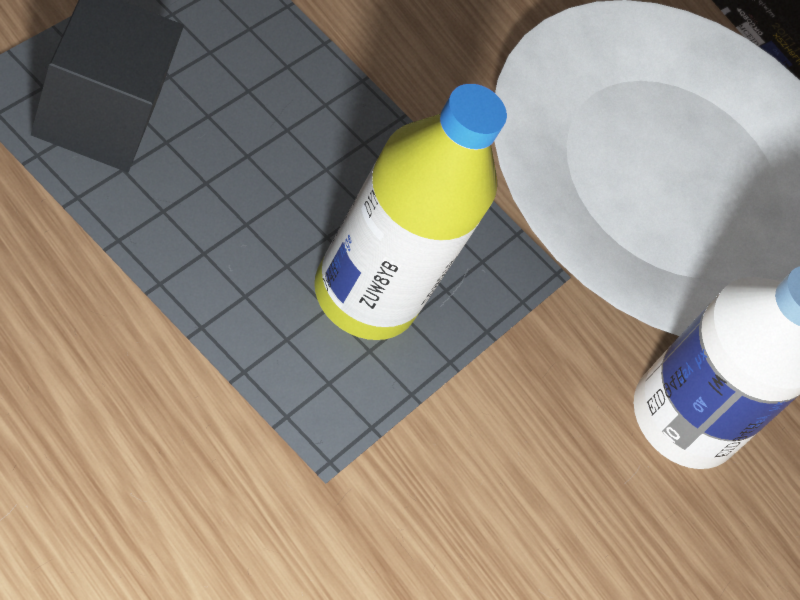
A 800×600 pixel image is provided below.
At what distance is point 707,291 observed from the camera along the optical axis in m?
1.06

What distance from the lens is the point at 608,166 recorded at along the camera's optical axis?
1096 millimetres

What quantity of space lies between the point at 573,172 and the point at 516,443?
0.649 ft

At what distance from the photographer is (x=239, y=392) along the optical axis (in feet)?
3.06

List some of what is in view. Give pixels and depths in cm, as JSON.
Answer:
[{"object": "plate", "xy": [653, 155], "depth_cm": 111.4}]

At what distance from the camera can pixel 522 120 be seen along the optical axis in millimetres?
1079

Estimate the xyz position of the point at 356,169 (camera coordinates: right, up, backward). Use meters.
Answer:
(-0.026, 0.077, -1.035)

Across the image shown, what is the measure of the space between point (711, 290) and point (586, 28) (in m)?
0.20

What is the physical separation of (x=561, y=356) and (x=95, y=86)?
12.09 inches

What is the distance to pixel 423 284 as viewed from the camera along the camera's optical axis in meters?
0.93

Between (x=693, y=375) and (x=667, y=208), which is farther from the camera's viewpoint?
(x=667, y=208)

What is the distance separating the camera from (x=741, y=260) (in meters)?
1.09

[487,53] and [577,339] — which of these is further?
[487,53]

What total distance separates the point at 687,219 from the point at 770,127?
0.11 meters

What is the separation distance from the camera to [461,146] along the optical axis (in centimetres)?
85.6

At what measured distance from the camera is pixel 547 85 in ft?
3.62

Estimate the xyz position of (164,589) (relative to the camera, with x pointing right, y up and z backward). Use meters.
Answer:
(-0.116, -0.143, -0.863)

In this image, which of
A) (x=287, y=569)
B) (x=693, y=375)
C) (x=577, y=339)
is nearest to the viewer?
(x=287, y=569)
